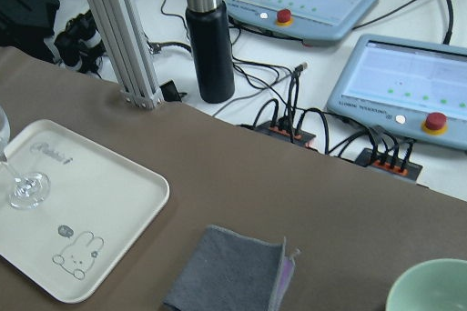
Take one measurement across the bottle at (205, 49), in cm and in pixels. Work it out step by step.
Actual size ≈ 6.7 cm
Edge pixels: (192, 52), (230, 46)
Size in the image = √((230 - 192)² + (52 - 46)²) = 38 px
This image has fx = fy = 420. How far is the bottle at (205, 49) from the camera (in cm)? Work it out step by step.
Depth = focal length × actual size / size in the image = 420 × 6.7 / 38 = 74.1 cm
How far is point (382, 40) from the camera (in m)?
0.802
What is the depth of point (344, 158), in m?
0.678
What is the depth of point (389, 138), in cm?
68.6
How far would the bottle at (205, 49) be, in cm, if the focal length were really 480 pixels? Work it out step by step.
Depth = focal length × actual size / size in the image = 480 × 6.7 / 38 = 84.6 cm
